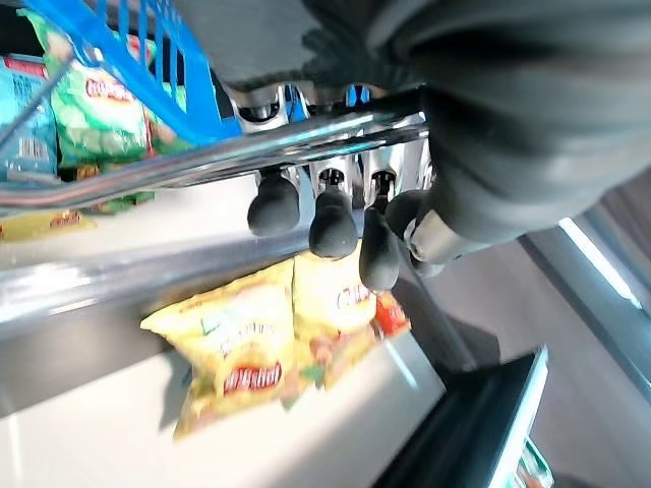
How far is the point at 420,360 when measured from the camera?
785 millimetres

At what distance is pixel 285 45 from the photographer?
65 millimetres

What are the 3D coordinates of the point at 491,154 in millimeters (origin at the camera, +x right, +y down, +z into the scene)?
(29, -19, 57)

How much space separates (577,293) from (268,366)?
682 millimetres

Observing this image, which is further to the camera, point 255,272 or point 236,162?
point 255,272

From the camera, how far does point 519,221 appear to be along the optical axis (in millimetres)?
68

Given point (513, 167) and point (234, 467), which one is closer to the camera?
point (513, 167)

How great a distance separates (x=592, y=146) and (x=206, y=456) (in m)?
0.546

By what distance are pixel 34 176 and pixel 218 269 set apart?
30.9cm

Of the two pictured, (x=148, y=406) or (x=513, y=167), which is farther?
(x=148, y=406)

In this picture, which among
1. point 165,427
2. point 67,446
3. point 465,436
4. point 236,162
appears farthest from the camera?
point 465,436

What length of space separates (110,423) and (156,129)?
1.547 feet

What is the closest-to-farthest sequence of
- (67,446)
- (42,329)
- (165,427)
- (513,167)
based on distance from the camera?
1. (513,167)
2. (42,329)
3. (67,446)
4. (165,427)

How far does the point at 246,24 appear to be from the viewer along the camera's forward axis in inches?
2.38

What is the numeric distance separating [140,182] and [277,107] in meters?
0.047

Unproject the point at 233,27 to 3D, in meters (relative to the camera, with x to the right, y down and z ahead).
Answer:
(-0.019, -0.045, 0.061)

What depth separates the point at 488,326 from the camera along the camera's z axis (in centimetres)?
83.6

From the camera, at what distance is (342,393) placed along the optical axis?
2.041ft

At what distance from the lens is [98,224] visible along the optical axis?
55.3cm

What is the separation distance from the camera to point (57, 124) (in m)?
0.446

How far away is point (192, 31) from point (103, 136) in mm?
543

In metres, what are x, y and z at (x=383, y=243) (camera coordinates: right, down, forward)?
(0.020, -0.006, 0.123)

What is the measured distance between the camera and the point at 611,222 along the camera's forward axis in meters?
0.634
